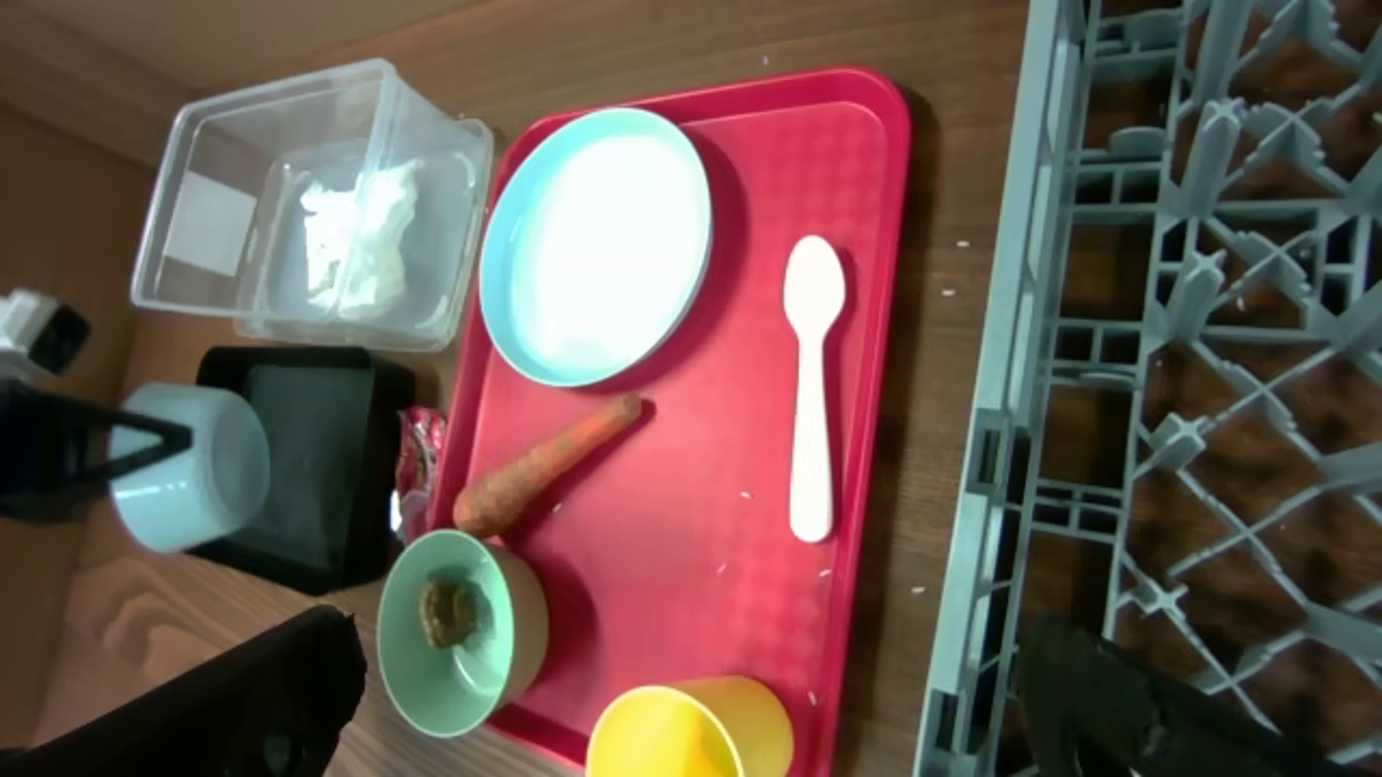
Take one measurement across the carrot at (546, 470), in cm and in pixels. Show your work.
True size ≈ 13.8 cm
Edge pixels: (458, 525), (639, 412)
Size in pixels = √((639 − 458)² + (525 − 412)²) = 213 px
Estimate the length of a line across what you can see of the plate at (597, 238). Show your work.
True size ≈ 18.0 cm
Edge pixels: (594, 113), (594, 380)
Size in pixels = 380 − 113 = 267 px
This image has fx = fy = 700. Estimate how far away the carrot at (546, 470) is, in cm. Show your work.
Distance = focal length × true size / size in pixels = 700 × 13.8 / 213 = 45.4 cm
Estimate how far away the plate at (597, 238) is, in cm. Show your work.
Distance = focal length × true size / size in pixels = 700 × 18.0 / 267 = 47.2 cm
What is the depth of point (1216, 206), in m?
0.28
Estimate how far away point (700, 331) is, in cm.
41.4
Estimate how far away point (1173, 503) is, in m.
0.28
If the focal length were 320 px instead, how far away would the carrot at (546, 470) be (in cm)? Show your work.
Distance = focal length × true size / size in pixels = 320 × 13.8 / 213 = 20.7 cm
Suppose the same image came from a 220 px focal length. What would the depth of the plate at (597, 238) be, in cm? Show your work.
Distance = focal length × true size / size in pixels = 220 × 18.0 / 267 = 14.8 cm
